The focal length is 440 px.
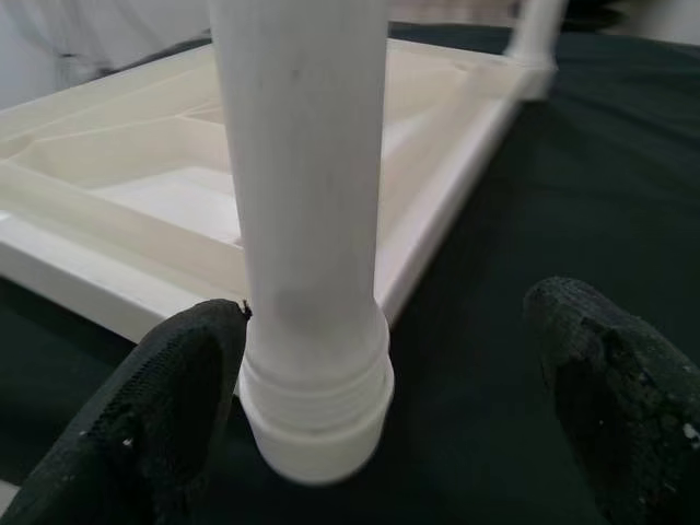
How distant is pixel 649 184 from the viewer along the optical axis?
0.326m

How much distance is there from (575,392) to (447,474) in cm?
9.4

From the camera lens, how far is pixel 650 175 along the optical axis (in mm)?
337

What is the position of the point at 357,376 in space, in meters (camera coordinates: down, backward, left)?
(0.035, -0.133, -0.001)

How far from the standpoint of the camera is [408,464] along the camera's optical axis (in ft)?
0.524

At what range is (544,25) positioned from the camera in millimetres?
450

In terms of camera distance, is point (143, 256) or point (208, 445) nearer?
point (208, 445)

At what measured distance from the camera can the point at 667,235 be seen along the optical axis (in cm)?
27.5

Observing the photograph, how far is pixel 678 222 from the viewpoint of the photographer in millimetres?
287

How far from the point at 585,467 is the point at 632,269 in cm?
21.1

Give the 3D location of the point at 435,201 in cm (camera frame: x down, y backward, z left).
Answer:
(-3.3, -25.2, -4.7)

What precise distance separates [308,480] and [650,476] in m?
0.114

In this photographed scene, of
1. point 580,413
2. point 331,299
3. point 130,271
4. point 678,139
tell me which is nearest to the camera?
point 580,413

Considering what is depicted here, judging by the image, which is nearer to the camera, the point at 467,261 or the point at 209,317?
the point at 209,317

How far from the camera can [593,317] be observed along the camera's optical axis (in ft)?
0.251

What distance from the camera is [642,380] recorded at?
0.064 m

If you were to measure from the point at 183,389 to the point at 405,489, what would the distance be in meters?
0.111

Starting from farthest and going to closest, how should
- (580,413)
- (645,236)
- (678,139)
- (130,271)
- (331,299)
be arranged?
(678,139) → (645,236) → (130,271) → (331,299) → (580,413)

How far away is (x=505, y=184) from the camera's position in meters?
0.317

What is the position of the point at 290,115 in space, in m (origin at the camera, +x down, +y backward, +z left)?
(-0.027, -0.084, 0.012)

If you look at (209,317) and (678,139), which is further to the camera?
(678,139)

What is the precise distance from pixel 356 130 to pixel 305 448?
3.83 inches

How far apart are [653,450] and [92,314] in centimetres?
21.3
